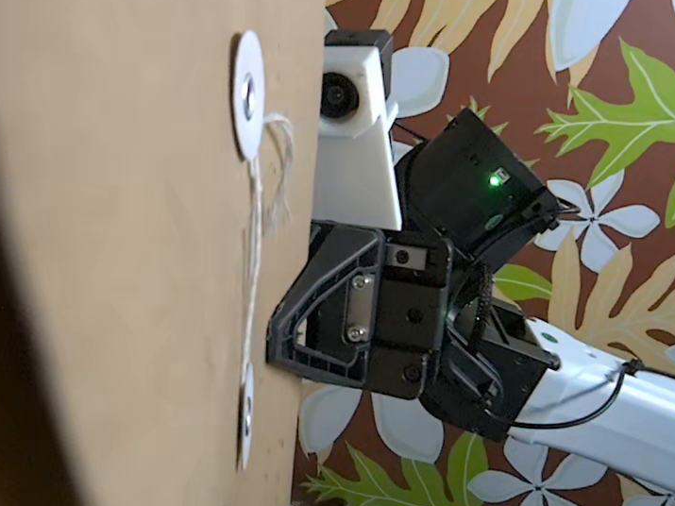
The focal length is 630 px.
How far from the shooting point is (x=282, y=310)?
23.4 centimetres

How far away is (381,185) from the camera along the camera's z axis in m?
0.288

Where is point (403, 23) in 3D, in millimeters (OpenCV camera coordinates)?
(57, -217, 672)

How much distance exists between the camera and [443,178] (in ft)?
1.197

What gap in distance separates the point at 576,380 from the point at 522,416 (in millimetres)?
34

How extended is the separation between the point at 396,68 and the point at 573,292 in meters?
0.287

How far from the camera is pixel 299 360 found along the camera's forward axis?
0.804 feet

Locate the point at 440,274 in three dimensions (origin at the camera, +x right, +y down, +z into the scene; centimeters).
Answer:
(4.1, 0.9, 30.1)

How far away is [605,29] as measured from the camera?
0.657 m

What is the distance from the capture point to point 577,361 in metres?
0.406

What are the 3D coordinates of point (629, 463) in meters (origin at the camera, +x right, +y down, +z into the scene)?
(0.159, 0.114, 0.411)

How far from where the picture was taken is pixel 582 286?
732 millimetres

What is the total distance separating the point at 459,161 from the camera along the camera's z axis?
1.195ft

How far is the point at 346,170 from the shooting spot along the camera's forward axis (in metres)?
0.285
